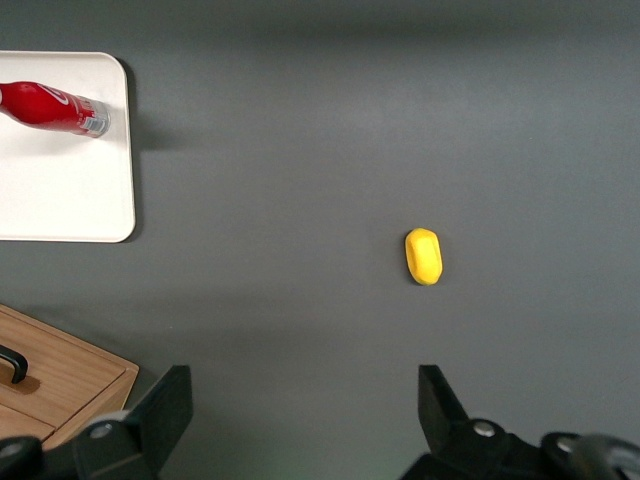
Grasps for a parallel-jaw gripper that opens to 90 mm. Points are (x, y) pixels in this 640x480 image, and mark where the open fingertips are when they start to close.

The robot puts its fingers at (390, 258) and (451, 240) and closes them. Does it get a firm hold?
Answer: Yes

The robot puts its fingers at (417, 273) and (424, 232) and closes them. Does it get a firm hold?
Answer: No

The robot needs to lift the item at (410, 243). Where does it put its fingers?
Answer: [[400, 258], [443, 251]]

